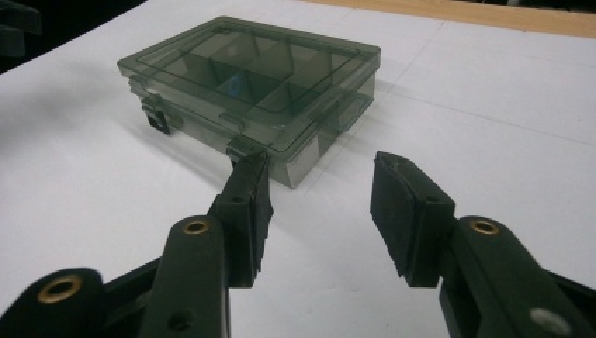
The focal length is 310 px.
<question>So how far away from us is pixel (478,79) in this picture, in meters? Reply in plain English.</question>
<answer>It's 0.278 m away.</answer>
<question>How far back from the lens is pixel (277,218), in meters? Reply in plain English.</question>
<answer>I'd estimate 0.212 m.</answer>
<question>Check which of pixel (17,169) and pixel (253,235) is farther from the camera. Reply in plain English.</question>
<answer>Pixel (17,169) is farther.</answer>
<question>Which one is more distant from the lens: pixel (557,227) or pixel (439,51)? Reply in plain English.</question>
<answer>Pixel (439,51) is the farther one.</answer>
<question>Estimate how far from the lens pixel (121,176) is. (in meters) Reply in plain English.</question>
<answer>It's 0.262 m away.</answer>
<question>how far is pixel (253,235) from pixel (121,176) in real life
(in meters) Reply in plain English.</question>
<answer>That's roughly 0.231 m.</answer>
